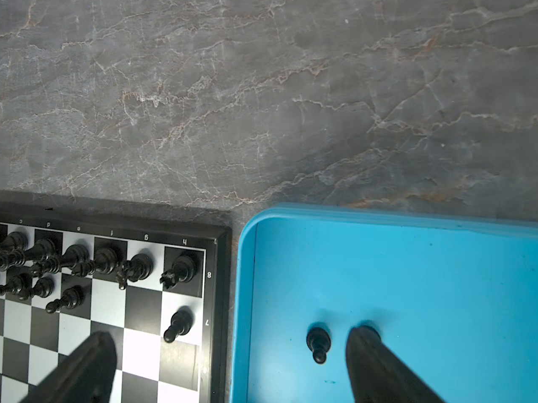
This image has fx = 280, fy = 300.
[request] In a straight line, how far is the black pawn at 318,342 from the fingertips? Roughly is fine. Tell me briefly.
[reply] roughly 11cm
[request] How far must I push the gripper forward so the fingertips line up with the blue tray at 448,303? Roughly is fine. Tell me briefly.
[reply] Approx. 6cm.
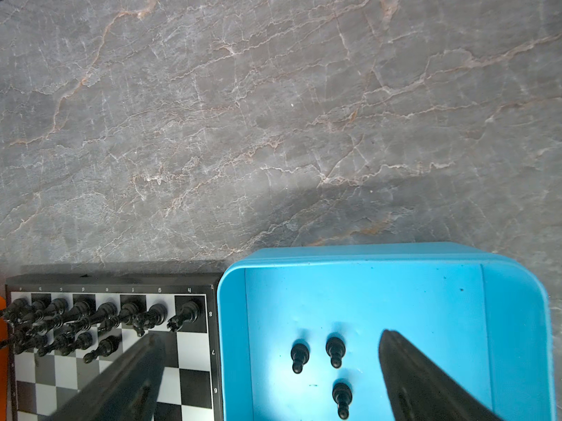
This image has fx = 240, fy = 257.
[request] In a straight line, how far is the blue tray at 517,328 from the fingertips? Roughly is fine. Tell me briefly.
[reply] roughly 15cm
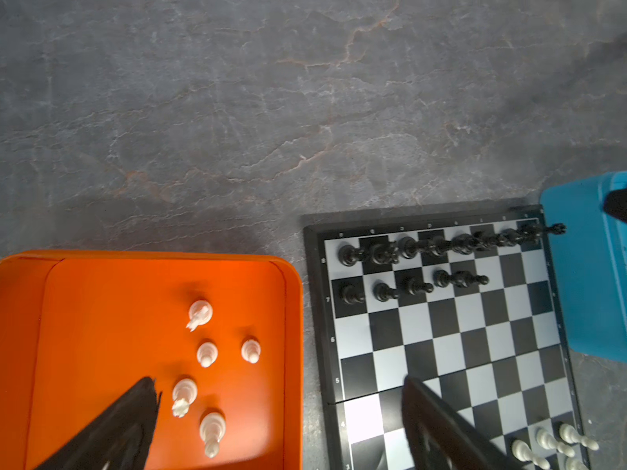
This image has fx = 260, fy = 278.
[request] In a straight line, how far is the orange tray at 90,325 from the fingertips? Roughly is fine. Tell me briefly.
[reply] roughly 18cm
